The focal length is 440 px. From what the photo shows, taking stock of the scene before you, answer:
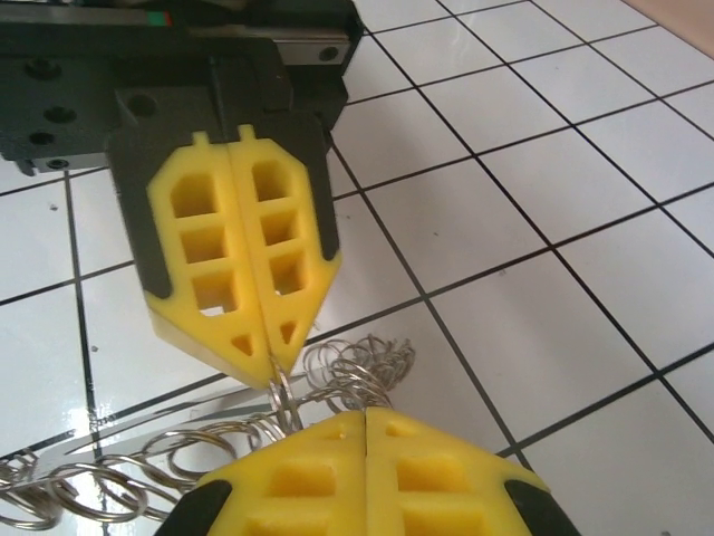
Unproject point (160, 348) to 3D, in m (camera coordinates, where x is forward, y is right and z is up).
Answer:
(0.256, -0.115, -0.045)

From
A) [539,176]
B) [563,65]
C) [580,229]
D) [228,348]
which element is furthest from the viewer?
[563,65]

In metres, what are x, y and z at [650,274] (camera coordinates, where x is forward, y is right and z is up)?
(0.293, 0.197, -0.001)

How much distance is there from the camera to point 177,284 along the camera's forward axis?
0.103 meters

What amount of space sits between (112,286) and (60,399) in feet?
0.240

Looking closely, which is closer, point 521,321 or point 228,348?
point 228,348

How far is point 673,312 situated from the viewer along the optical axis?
0.277 meters

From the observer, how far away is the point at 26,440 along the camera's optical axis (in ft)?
0.744

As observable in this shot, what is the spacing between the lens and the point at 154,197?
100 mm

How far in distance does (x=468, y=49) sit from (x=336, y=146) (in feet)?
0.646

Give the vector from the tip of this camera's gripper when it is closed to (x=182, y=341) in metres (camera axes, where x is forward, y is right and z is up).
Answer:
(0.016, -0.045, 0.017)

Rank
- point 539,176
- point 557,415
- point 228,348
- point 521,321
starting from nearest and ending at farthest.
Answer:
1. point 228,348
2. point 557,415
3. point 521,321
4. point 539,176

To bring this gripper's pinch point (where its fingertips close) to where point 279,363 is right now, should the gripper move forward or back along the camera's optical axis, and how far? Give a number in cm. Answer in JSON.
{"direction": "forward", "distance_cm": 2.2}

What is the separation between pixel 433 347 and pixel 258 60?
0.191 m

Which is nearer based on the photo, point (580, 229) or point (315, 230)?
point (315, 230)

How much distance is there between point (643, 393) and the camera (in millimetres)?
247

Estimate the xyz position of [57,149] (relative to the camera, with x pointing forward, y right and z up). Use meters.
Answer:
(0.120, -0.082, 0.034)

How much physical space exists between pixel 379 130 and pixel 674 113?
0.872 feet

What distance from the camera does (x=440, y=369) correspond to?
0.254m

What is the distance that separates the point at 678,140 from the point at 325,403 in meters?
0.366

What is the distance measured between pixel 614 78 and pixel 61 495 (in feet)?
1.735

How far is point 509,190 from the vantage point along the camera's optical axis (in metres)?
0.333

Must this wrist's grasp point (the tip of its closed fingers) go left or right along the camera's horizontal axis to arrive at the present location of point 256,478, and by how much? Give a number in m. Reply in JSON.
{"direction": "left", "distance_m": 0.017}

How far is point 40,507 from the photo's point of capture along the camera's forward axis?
21.0cm

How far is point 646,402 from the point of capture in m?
0.245

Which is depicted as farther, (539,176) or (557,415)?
(539,176)

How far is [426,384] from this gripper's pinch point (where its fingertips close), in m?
0.162
